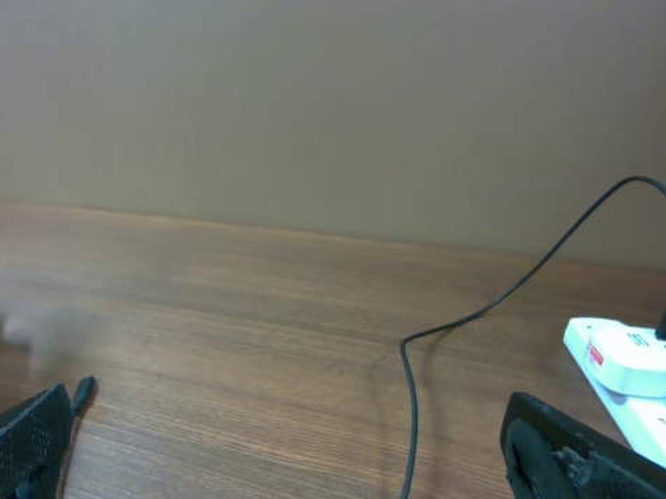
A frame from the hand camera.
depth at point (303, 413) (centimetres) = 34
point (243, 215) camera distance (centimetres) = 66
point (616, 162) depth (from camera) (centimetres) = 55
